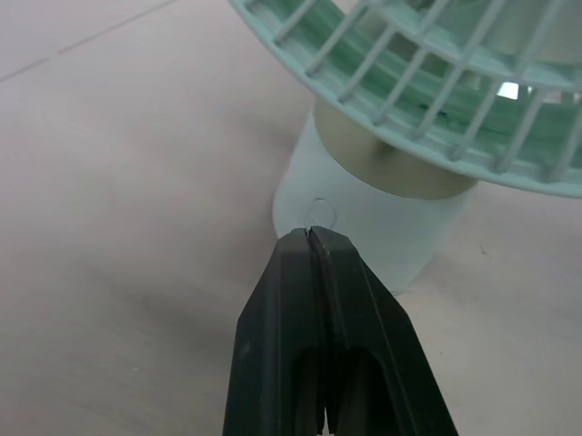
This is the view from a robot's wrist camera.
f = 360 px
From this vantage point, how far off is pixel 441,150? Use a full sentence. The distance between the camera and pixel 441,150 comes out to 3.1 in.
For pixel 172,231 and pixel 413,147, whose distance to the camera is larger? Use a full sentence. Measured from the camera, the farther of pixel 172,231 and pixel 413,147 is pixel 172,231.
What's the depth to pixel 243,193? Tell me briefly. The depth at pixel 243,193 is 7.0 in.
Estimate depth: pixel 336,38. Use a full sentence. The estimated depth of pixel 336,38 from the camera is 3.0 in.
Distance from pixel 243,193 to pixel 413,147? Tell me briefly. Going straight from pixel 413,147 to pixel 243,193 covers 4.4 in.
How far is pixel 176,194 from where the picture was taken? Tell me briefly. The photo places pixel 176,194 at a depth of 6.7 in.
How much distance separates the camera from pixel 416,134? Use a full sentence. From where the picture was taken, pixel 416,134 is about 3.1 in away.
